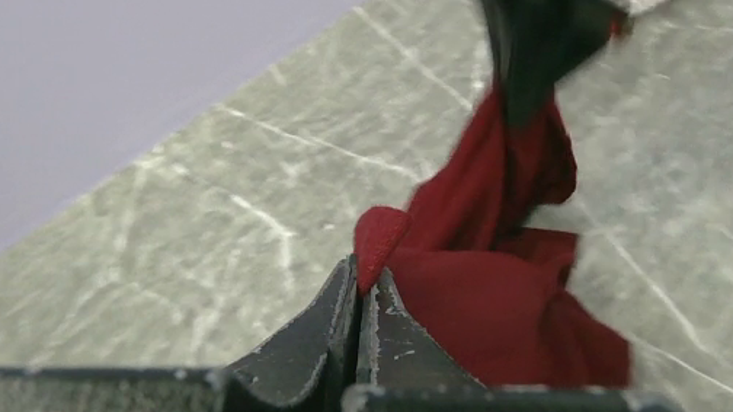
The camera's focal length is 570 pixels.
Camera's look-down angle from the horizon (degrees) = 46
